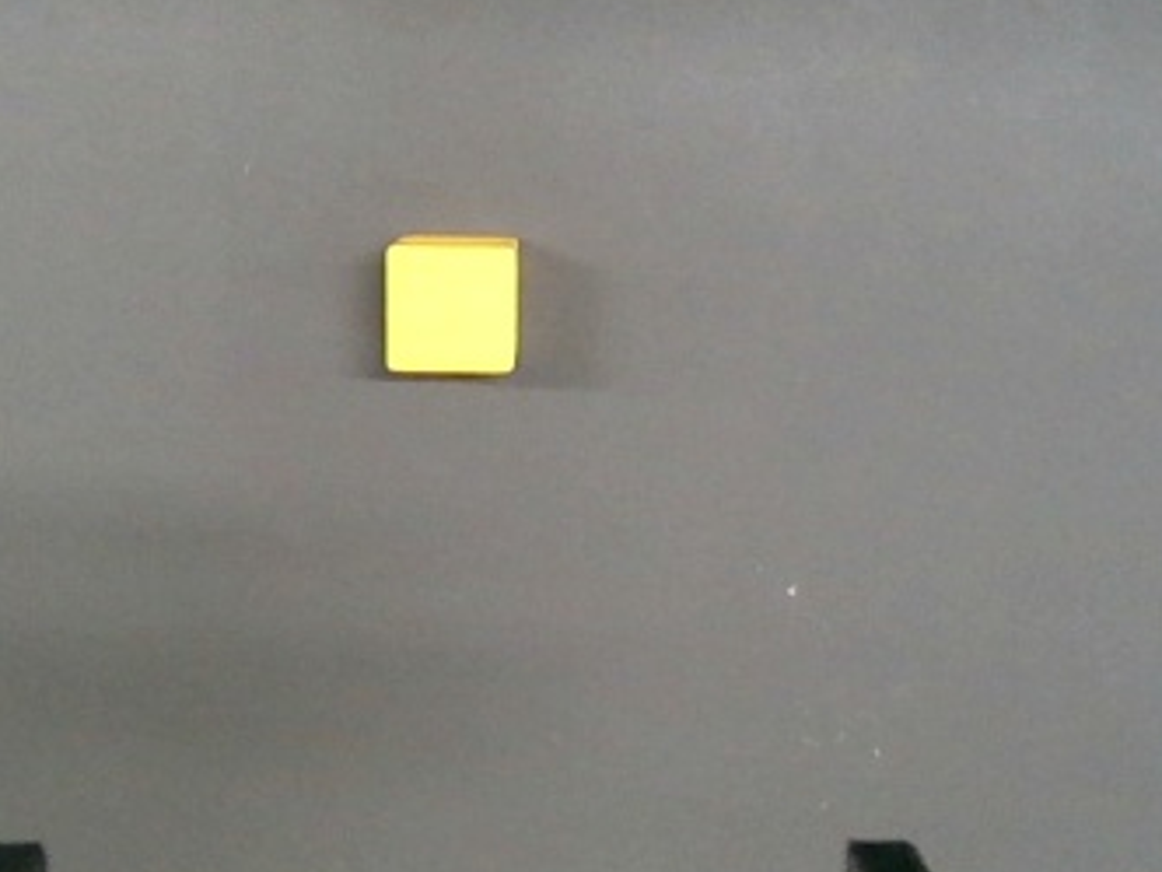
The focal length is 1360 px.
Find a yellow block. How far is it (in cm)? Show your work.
Position in the image: (449, 285)
Opposite edges: (451, 236), (451, 372)
Span in the image = 372 - 236 = 136 px
Real span ~ 5.3 cm
Depth = focal length * real span / span in the image = 1360 * 5.3 / 136 = 53.0 cm
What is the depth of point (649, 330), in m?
0.579
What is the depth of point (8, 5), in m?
0.564
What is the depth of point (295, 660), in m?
0.612
